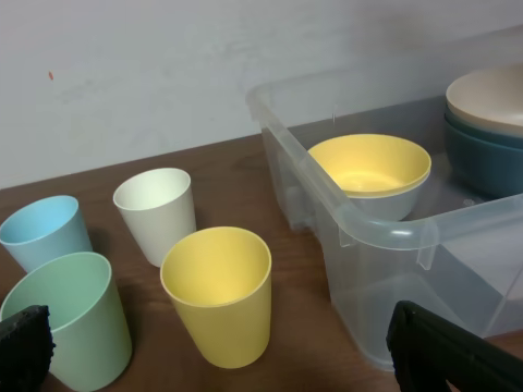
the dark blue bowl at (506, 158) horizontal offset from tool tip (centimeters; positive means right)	+25.3
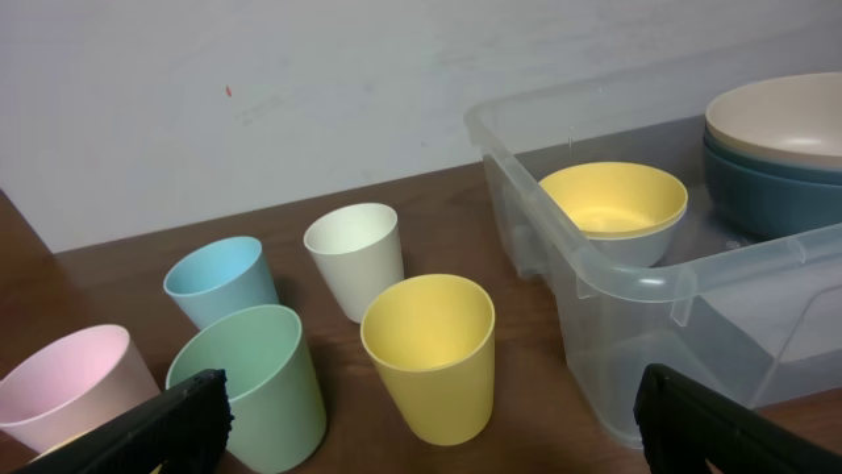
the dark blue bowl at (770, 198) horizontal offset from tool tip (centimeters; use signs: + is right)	+25.3
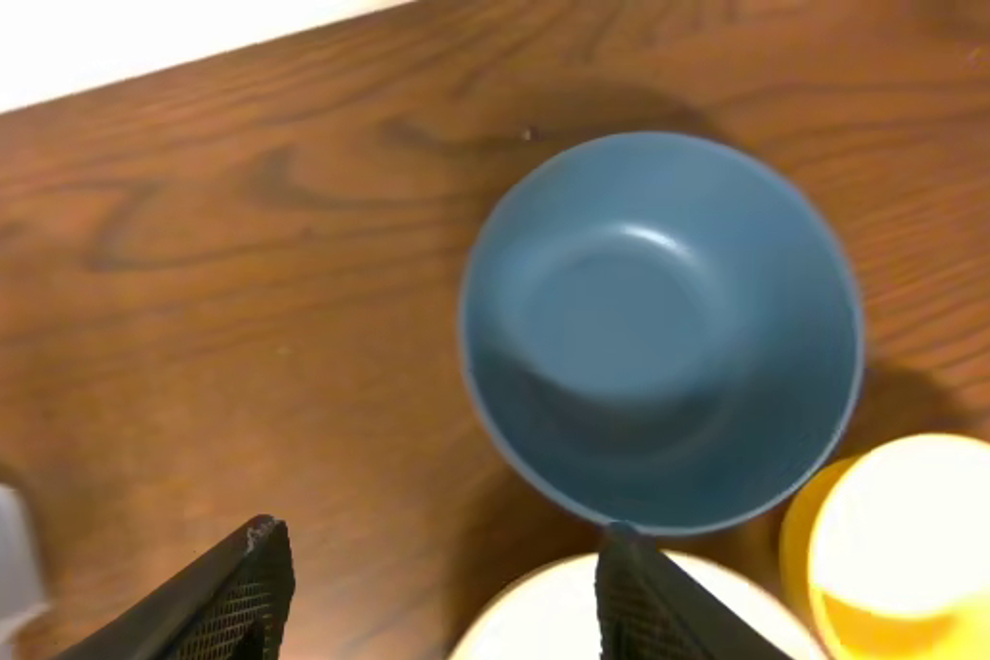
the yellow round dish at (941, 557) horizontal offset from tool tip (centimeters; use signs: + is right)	+25.0
